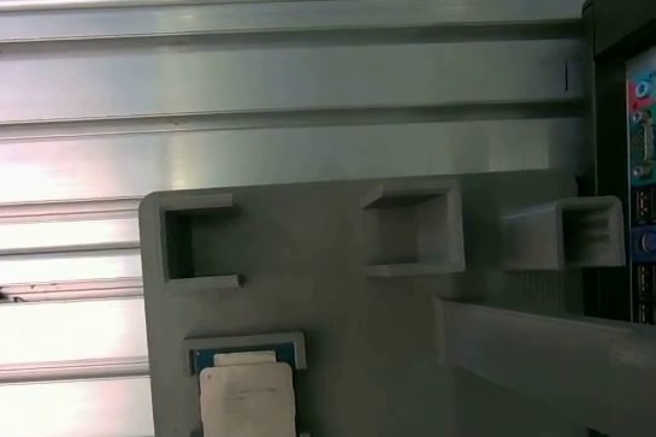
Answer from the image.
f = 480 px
Work out how far the grey holder block near <581, 231> is from the camera's viewpoint. In millimeters, please. 209
What does the grey holder block near <581, 231> measure across? In millimeters, please. 28
